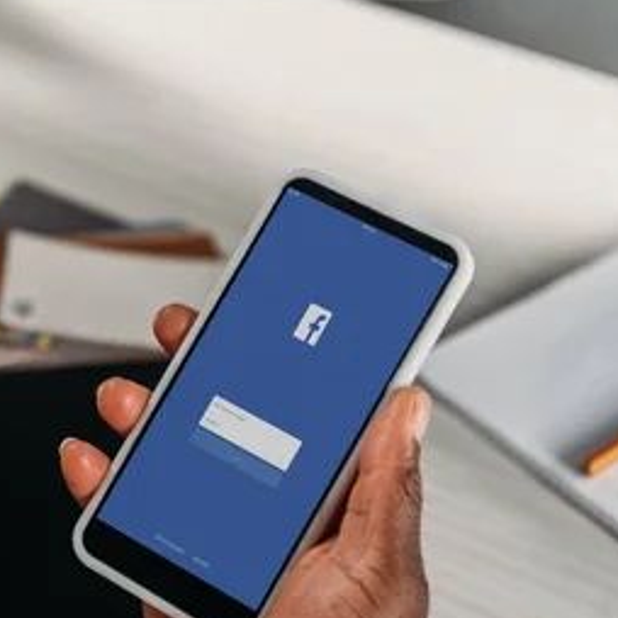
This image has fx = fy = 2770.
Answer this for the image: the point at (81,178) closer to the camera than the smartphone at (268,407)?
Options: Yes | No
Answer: No
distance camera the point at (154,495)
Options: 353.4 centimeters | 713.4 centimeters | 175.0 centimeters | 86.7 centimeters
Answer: 86.7 centimeters
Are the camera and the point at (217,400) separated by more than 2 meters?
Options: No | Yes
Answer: No
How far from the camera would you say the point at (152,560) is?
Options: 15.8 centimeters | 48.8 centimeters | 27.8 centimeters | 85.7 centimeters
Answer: 85.7 centimeters
